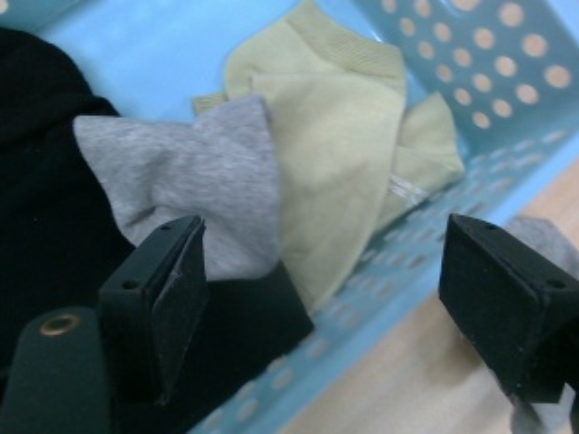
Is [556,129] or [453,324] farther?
[453,324]

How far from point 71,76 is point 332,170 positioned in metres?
0.13

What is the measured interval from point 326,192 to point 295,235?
1.02 inches

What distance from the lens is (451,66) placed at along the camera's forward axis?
0.628 feet

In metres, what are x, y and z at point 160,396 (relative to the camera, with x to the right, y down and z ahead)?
(-0.023, 0.033, 0.071)

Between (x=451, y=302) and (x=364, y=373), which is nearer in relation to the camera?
(x=451, y=302)

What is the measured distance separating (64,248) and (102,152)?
5.4cm

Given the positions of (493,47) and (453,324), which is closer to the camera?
(493,47)

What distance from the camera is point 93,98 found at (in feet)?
0.58

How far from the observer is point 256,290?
0.17m

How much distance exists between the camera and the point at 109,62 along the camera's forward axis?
0.20 meters

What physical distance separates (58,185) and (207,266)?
77 mm

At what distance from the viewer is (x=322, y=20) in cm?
20.6

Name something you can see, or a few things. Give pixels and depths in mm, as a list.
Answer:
- grey sock [190,170]: 152 mm
- pale yellow sock [337,136]: 195 mm

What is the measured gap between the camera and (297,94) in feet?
0.62

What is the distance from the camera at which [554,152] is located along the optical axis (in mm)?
136

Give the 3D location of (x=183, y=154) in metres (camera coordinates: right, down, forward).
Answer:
(-0.041, -0.024, 0.151)

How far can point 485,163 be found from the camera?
0.18 meters
